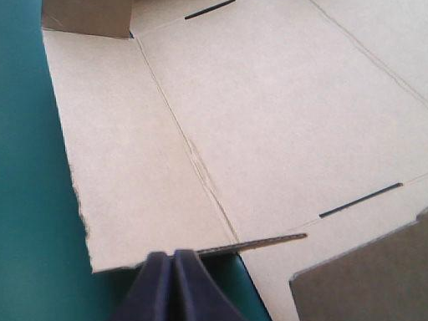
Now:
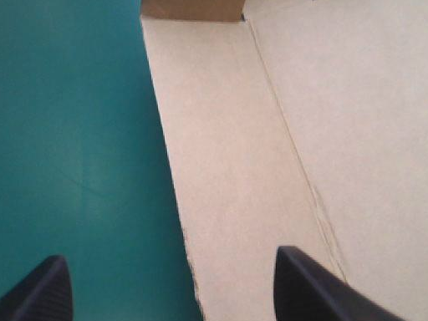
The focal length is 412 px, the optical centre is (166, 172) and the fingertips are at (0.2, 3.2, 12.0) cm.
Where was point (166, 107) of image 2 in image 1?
[61, 86]
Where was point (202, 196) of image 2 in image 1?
[89, 143]
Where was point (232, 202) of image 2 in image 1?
[117, 147]
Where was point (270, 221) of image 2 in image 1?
[150, 161]
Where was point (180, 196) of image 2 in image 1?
[69, 142]
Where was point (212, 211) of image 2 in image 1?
[98, 152]
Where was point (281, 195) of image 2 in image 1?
[161, 144]
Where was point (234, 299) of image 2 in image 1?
[115, 213]
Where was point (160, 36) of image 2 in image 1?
[58, 41]
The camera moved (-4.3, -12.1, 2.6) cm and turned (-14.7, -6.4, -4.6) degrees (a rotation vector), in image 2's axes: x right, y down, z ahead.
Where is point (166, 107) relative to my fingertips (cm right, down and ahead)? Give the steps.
Match in image 1: (61, 86)
Lens distortion: small
Corrected for the turn = (61, 86) rotated by (14.7, 6.4, 4.6) degrees = (114, -37)
Disparity in y = -37 - 107 = -144 px
Pixels from centre = -37 - 172 = -209 px
Depth = (focal length * move down - pixels from centre * move ahead) / disparity = (412 * (-12.1) - (-209) * 2.6) / (-144) = (-4985.2 - (-543.4)) / (-144) = -4441.8 / (-144) = 30.8 cm
Right of the camera = (x - centre x) * depth / focal length = (166 - 166) * 30.8 / 412 = 0.0 cm
Down from the camera = (y - centre y) * depth / focal length = (107 - 172) * 30.8 / 412 = -4.9 cm
Offset = (right, down, depth) - fingertips = (0.0, -4.9, 30.8) - (0.2, 3.2, 12.0) = (-0.2, -8.1, 18.8) cm
Is that point where the fingertips would close? no
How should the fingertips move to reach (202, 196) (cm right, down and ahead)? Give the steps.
Match in image 1: (89, 143)
Lens distortion: small
Corrected for the turn = (89, 143) rotated by (14.7, 6.4, 4.6) degrees = (140, 29)
Disparity in y = 29 - 196 = -167 px
Pixels from centre = 29 - 172 = -143 px
Depth = (focal length * move down - pixels from centre * move ahead) / disparity = (412 * (-12.1) - (-143) * 2.6) / (-167) = (-4985.2 - (-371.8)) / (-167) = -4613.4 / (-167) = 27.6 cm
Right of the camera = (x - centre x) * depth / focal length = (202 - 166) * 27.6 / 412 = 2.4 cm
Down from the camera = (y - centre y) * depth / focal length = (196 - 172) * 27.6 / 412 = 1.6 cm
Offset = (right, down, depth) - fingertips = (2.4, 1.6, 27.6) - (0.2, 3.2, 12.0) = (2.2, -1.6, 15.6) cm
Is that point where the fingertips would close? no
